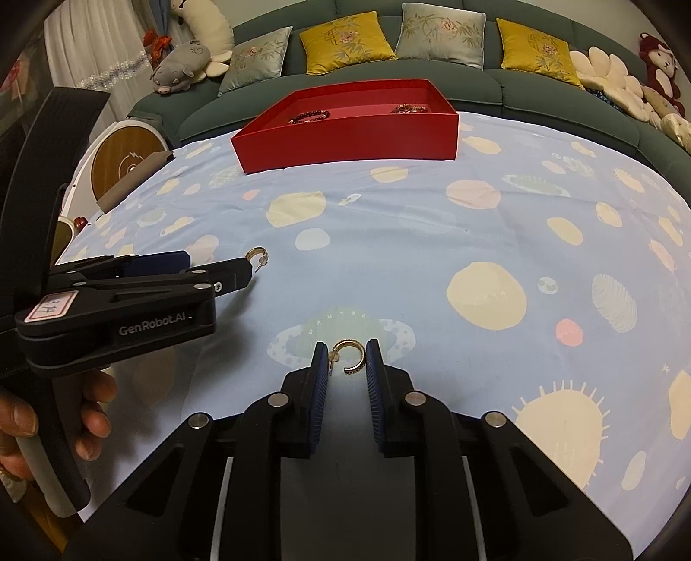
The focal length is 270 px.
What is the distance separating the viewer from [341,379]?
0.394 ft

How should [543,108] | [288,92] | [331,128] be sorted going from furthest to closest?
[288,92], [543,108], [331,128]

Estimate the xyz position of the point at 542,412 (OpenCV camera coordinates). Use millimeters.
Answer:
(92, 62, 87)

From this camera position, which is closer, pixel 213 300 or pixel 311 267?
pixel 213 300

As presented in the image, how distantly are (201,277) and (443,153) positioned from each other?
9.29 inches

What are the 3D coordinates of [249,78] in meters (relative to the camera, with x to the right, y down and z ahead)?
(-0.495, -1.038, 1.012)

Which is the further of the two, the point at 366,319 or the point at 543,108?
the point at 543,108

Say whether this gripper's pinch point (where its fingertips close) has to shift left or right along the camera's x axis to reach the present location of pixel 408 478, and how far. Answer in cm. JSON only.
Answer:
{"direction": "right", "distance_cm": 2.5}

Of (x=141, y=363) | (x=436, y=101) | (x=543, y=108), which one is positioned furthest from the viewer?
(x=543, y=108)

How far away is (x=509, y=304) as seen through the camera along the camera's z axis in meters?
0.127

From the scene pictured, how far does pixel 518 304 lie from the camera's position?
4.95 inches

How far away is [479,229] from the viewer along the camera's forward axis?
16.6cm

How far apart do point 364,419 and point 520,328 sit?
92mm

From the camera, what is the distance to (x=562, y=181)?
0.629 feet

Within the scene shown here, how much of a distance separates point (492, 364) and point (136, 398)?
0.703ft

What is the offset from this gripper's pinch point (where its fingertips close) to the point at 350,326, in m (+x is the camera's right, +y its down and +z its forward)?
(0.001, -0.012, 0.008)

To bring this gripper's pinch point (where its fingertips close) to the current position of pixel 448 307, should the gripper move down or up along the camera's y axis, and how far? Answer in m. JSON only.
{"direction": "up", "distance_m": 0.022}

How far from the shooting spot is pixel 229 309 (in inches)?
6.22

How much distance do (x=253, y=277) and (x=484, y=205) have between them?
0.589 ft

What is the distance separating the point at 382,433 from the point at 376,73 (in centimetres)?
104.9

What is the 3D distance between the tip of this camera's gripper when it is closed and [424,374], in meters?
0.039

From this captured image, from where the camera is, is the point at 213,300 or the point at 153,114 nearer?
the point at 213,300

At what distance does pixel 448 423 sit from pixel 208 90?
1687 mm

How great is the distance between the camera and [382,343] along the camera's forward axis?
0.128 metres

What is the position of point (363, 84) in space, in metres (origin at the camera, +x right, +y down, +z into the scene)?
(0.030, -0.332, 0.362)

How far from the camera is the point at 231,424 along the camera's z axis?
0.220 ft

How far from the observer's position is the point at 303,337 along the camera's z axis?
0.138 m
